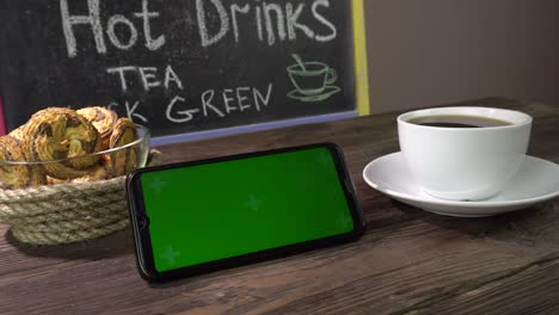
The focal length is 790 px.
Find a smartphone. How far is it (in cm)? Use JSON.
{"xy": [239, 210], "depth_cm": 55.2}
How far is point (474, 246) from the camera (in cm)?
54.2
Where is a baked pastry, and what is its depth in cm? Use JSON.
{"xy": [62, 142], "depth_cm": 59.1}
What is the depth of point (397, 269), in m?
0.52
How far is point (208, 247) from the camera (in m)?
0.53
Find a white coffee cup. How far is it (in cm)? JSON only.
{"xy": [464, 152], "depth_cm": 56.7}
